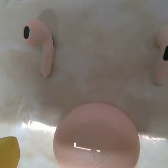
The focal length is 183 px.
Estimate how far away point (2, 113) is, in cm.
12.0
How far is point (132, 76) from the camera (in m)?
0.107
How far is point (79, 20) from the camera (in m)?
0.104
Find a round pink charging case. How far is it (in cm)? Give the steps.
Pixel: (96, 144)
Edges: (53, 144), (139, 144)
Span in the image = 139 - 53 = 86 px
Physical span ≈ 4.9 cm
Distance = focal length · physical span / span in the image = 183 · 4.9 / 86 = 10.4 cm
